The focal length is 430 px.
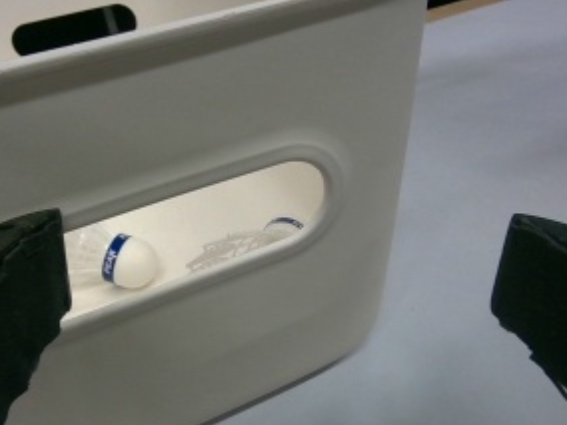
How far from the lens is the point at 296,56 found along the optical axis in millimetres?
95

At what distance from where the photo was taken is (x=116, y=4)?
288 millimetres

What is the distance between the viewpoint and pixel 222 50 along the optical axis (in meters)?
0.09

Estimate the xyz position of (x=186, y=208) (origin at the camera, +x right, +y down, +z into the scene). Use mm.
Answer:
(-63, -3, 275)

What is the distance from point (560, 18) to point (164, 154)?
55.0 cm

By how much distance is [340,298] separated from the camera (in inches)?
6.20

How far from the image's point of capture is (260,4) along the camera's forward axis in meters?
0.09

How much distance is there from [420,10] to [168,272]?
7.03 inches

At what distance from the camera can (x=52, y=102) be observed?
0.08 meters

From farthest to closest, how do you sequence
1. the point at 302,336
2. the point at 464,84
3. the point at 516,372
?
the point at 464,84 → the point at 516,372 → the point at 302,336

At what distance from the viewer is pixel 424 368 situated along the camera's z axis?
186 mm

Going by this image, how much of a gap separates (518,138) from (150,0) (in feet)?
0.90

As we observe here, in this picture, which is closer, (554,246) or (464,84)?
(554,246)

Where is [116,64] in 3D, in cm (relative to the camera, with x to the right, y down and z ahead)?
(-3.1, -2.7, 7.7)

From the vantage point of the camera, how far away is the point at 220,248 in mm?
239

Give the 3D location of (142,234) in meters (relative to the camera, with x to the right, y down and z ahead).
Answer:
(-0.087, 0.013, 0.259)

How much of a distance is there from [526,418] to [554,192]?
15.2cm

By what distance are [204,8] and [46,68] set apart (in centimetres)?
24.2

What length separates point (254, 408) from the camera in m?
0.17

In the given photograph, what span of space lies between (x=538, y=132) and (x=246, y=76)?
297mm

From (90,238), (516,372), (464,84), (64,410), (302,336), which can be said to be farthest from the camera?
(464,84)

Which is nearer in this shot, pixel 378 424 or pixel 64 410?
pixel 64 410
